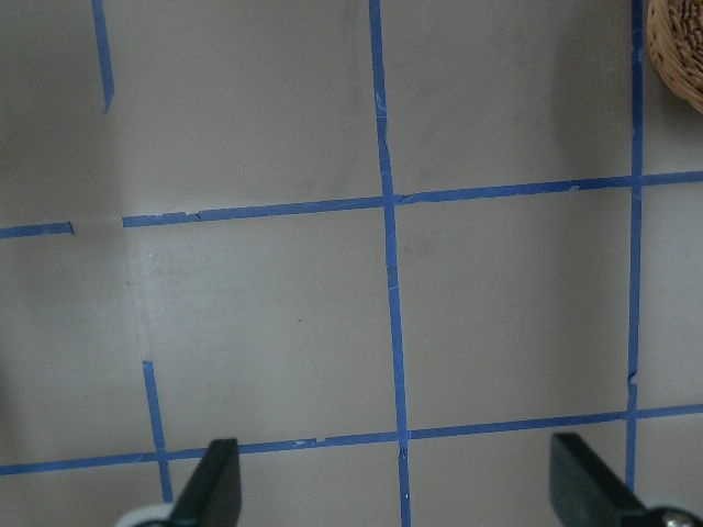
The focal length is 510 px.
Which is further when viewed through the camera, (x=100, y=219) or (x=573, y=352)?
(x=573, y=352)

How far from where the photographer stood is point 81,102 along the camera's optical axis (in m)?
0.454

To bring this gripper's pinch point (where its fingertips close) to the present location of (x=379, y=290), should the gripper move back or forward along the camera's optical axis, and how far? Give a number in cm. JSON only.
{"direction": "forward", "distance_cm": 33.2}

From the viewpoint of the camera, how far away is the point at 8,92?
0.452 meters

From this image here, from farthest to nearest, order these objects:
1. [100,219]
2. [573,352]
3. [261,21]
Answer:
1. [573,352]
2. [100,219]
3. [261,21]

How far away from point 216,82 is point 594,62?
340 millimetres

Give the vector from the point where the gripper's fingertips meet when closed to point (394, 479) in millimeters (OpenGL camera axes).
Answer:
(32, -166, -371)

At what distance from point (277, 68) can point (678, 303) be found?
1.468ft

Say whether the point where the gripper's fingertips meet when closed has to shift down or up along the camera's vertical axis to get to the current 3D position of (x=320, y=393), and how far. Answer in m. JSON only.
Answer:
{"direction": "down", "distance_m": 0.071}

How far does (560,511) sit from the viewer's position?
139 mm

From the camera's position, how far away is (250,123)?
0.461 m

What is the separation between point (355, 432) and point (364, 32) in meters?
0.382

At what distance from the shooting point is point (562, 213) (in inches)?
19.04

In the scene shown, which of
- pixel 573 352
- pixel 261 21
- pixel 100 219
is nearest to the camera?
pixel 261 21

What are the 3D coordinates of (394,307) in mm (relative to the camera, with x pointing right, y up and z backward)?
(41, -42, -496)

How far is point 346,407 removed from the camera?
0.514 m

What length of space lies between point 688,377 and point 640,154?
0.236 m

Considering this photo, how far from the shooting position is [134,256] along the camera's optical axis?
48.1 centimetres

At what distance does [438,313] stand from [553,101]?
0.222 meters

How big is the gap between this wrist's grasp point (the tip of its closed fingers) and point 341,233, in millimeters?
333

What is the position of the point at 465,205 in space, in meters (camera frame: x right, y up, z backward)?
(0.106, 0.056, -0.480)

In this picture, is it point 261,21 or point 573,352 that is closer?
point 261,21

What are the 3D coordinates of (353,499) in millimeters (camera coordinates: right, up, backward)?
(0, -245, -534)

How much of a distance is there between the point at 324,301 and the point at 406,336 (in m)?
0.088

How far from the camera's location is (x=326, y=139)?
46.5 cm

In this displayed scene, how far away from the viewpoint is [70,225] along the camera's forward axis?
0.474m
